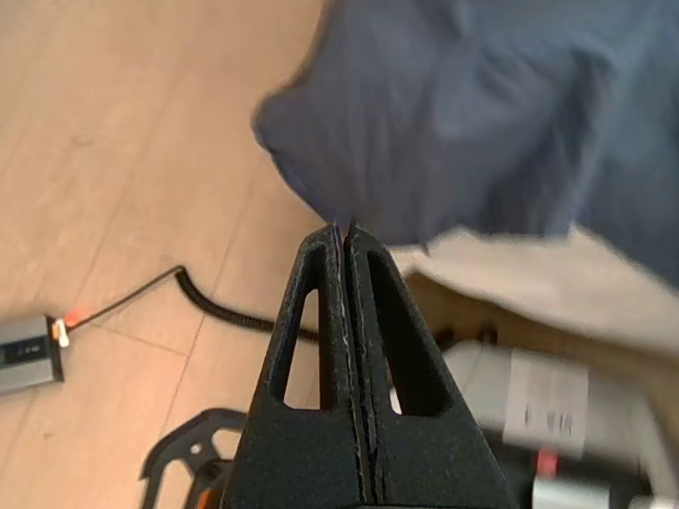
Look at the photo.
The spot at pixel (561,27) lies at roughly 39 centimeters from the camera.
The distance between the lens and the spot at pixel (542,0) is 39 centimeters.
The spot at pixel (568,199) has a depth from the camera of 42 centimeters.
